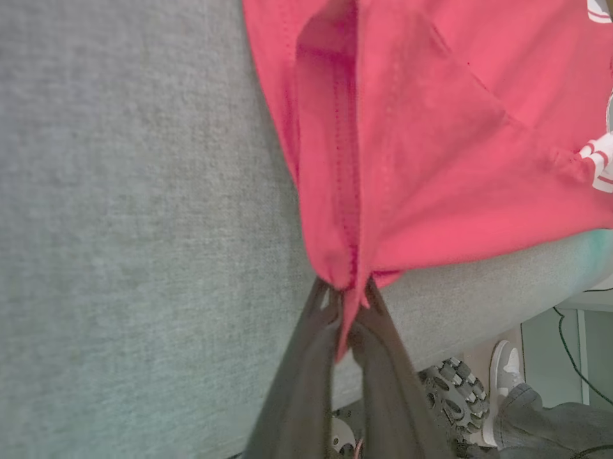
How far is the spot at x=531, y=376 beyond the spot at x=86, y=245 as seen from the camera? A rough figure will do. 31 inches
Range to the spot at x=121, y=184? A rough figure will do. 4 inches
Using depth, how far is the spot at x=156, y=125 from the spot at x=531, y=376? A rough figure will do. 47 inches
Out of the spot at x=391, y=336 and the spot at x=249, y=158, which is closer in? The spot at x=391, y=336
Distance, the spot at x=121, y=184 to the spot at x=34, y=363? A rough figure will do. 2 inches
Let me know the depth of the spot at x=156, y=125. A rough figure will do. 4 inches
what is distance of the spot at x=34, y=363 to the camera
A rough figure will do. 3 inches
how far is the spot at x=391, y=336 from the spot at x=249, y=158 in real life
A rough figure will do. 3 inches
